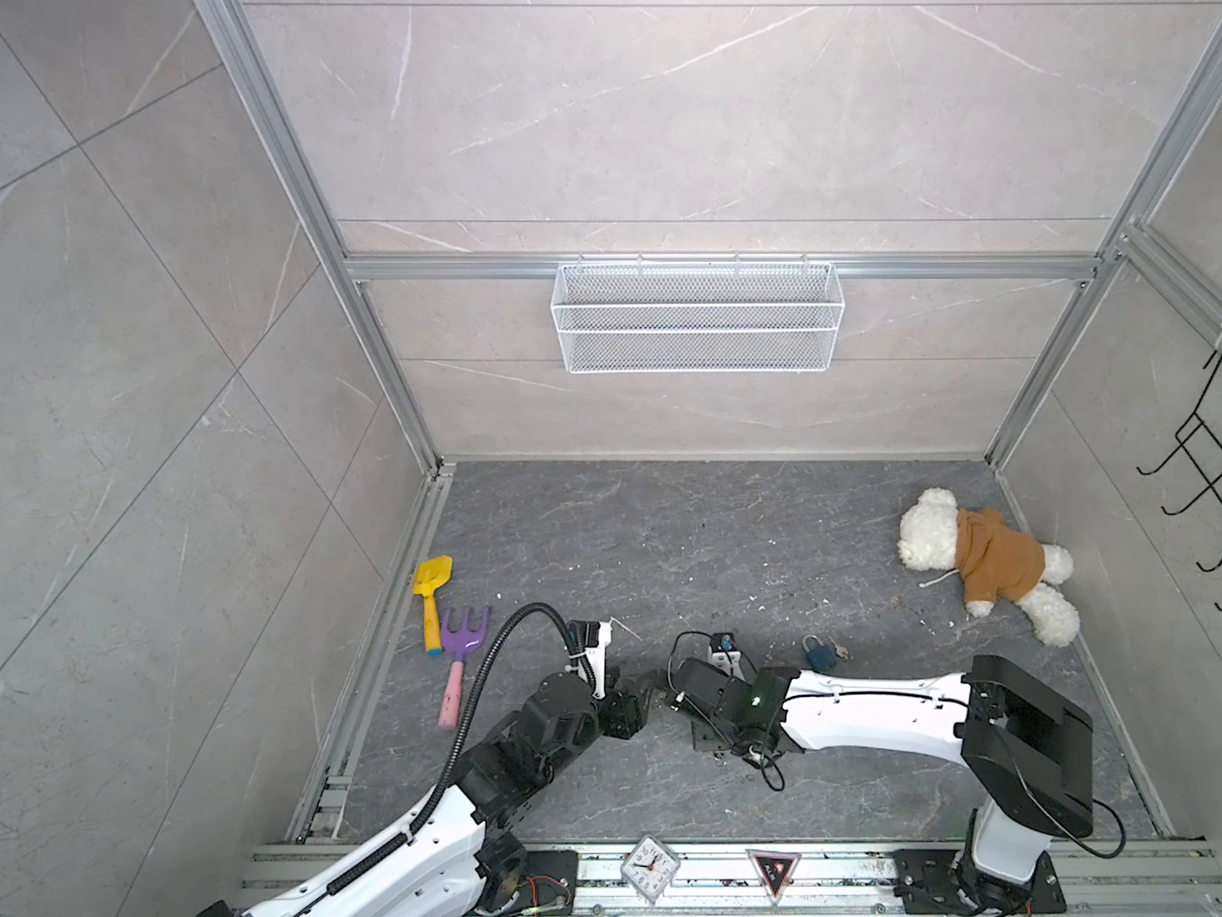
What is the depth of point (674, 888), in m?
0.753
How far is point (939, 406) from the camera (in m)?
1.179
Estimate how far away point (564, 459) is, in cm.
124.3
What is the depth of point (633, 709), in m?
0.725
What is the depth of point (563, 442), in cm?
124.9
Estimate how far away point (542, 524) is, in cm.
112.8
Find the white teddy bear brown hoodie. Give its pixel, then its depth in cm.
(994, 560), 97.8 cm
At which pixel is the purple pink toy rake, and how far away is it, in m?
(468, 640), 0.957 m
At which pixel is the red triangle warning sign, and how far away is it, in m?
(774, 868), 0.754 m
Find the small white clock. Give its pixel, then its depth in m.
(651, 868), 0.747 m
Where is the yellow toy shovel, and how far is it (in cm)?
(433, 574), 103.3 cm
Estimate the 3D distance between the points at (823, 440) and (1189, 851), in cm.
84.1
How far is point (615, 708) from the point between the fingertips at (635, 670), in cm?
10.6
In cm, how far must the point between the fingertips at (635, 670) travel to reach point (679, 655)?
15.6
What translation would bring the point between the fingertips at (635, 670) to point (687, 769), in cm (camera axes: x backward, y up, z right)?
-2.8, -14.9, 7.0
